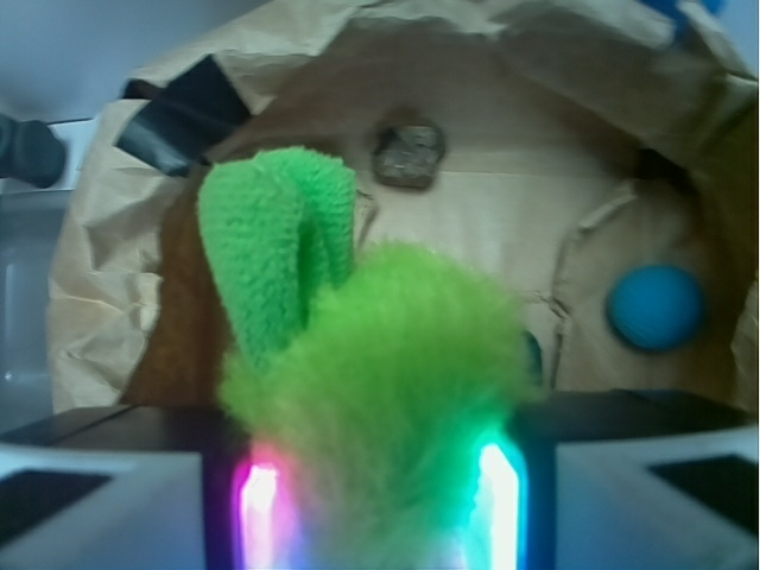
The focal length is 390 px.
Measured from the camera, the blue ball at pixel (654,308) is 17.2 centimeters away.
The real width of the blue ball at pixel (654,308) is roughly 4.2 centimeters.
